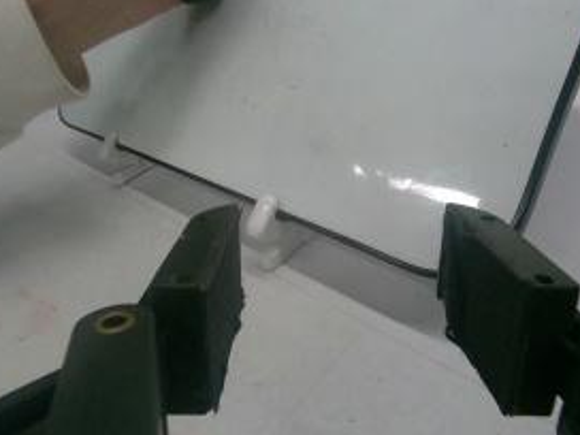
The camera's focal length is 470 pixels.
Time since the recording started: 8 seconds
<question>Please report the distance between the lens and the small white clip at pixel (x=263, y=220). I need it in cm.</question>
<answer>23.0 centimeters.</answer>
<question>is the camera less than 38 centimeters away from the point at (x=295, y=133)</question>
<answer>Yep.</answer>
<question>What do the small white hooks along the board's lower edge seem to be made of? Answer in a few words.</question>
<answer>White plastic</answer>
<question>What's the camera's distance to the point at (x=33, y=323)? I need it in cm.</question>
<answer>26.0 centimeters.</answer>
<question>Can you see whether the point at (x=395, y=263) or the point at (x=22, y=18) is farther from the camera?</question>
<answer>The point at (x=22, y=18).</answer>
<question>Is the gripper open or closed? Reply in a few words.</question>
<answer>It is open</answer>
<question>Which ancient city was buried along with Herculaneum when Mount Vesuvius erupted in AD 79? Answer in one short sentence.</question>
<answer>Pompeii was buried along with Herculaneum.</answer>
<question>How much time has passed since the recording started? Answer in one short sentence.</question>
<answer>8 seconds have passed since the recording started.</answer>
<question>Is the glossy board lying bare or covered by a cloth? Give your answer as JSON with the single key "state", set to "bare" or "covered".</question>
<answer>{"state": "bare"}</answer>
